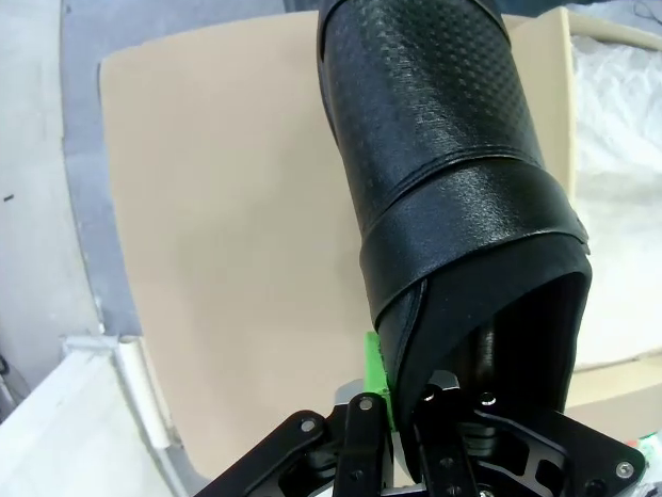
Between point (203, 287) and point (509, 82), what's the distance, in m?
0.368 metres.

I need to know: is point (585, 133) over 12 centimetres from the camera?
Yes.

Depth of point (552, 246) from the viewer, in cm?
8.7 centimetres.

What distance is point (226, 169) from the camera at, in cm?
36.2 centimetres.

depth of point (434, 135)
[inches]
3.9 inches.

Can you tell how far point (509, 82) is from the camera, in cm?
11.1 centimetres.

